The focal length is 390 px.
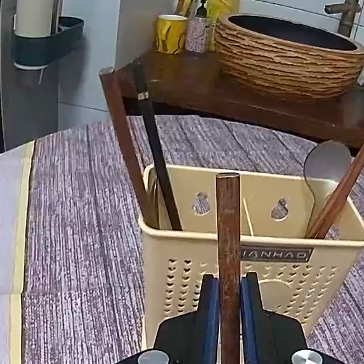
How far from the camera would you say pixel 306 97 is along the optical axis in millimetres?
816

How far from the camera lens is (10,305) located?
1.047ft

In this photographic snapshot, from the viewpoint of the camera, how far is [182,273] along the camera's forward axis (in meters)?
0.22

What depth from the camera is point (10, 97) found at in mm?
766

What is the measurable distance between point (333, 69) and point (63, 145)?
56.8cm

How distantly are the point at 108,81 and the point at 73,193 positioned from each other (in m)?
0.33

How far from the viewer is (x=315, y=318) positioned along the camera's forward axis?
25.9cm

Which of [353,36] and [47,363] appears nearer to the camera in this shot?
[47,363]

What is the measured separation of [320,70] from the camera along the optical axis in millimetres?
758

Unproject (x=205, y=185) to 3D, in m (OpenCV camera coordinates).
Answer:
(0.016, 0.002, 0.269)

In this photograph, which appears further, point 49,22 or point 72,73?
point 72,73

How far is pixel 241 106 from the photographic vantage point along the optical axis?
0.79 m

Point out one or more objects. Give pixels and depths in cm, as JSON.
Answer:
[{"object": "brown chopstick", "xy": [227, 218], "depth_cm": 10.9}, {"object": "tabletop", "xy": [103, 269], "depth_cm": 37.5}]

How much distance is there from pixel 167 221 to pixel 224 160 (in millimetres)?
328

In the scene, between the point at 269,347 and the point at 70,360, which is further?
the point at 70,360

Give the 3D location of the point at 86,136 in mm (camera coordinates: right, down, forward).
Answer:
(-151, -72, 596)

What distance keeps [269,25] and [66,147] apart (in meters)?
0.74

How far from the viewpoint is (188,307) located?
244 mm
